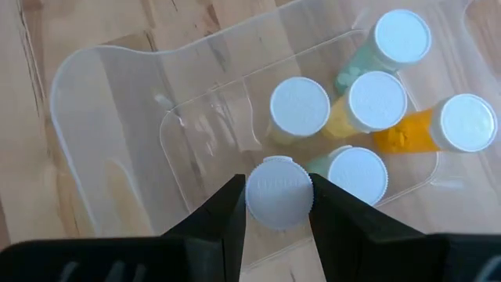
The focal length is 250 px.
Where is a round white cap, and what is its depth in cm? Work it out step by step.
Location: (300, 104)
Edge pixels: (270, 106), (329, 106)
Size in pixels = 329 - 270 = 59 px
Physical size ≈ 2.5 cm
Distance = focal length × physical size / size in pixels = 250 × 2.5 / 59 = 10.6 cm
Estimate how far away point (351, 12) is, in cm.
18.6
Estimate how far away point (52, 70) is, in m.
0.18
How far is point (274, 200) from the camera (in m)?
0.09
